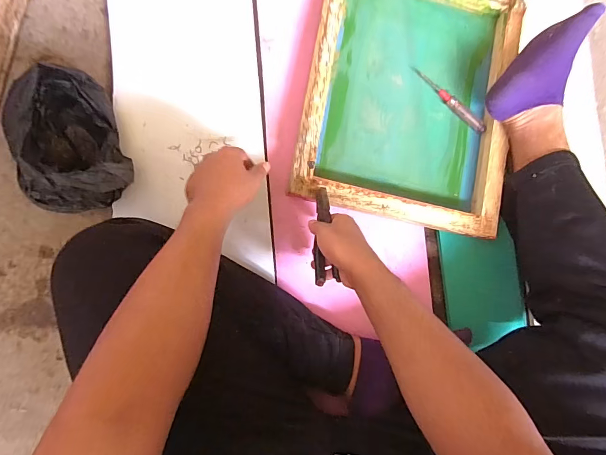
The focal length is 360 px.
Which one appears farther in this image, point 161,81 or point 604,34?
point 604,34

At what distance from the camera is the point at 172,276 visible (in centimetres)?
37.8

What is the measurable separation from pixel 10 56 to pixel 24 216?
0.785ft

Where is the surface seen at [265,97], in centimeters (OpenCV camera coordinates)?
(-6.0, -21.8, 60.6)

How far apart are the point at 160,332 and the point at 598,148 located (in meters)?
0.848

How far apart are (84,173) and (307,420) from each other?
17.60 inches

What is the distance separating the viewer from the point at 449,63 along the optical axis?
2.131 feet

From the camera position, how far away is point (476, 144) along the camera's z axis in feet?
2.109

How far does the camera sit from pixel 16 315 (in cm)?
55.7

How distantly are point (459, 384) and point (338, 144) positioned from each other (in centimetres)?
40.6

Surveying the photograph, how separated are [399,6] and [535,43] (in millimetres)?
244

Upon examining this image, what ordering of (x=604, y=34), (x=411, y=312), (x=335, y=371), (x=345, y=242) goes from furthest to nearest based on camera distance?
(x=604, y=34) → (x=335, y=371) → (x=345, y=242) → (x=411, y=312)

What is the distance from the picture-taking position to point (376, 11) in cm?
63.2

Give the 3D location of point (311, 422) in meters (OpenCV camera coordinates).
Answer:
(0.014, 0.275, 0.515)

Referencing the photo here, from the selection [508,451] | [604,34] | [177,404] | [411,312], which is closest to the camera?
[508,451]

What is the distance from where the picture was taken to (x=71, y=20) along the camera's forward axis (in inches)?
22.96

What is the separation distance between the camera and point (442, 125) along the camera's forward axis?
63.8 centimetres

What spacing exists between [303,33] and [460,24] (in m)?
0.301

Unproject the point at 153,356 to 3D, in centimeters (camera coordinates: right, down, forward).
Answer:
(-13.6, 11.8, 34.1)

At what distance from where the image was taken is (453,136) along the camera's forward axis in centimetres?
64.1

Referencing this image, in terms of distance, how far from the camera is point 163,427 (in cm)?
33.0

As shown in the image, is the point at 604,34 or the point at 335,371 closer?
the point at 335,371

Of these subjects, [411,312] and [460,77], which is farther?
[460,77]
